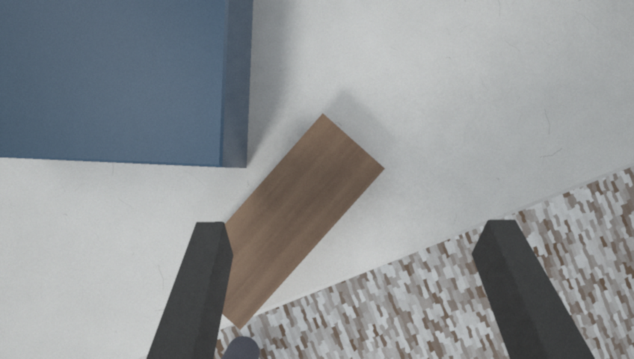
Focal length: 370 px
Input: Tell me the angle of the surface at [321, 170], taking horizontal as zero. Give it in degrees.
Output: 0°
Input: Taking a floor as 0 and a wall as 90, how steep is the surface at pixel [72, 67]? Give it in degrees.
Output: 0°
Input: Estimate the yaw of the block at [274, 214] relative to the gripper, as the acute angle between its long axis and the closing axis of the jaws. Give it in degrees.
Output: 48°
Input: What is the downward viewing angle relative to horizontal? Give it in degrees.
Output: 88°
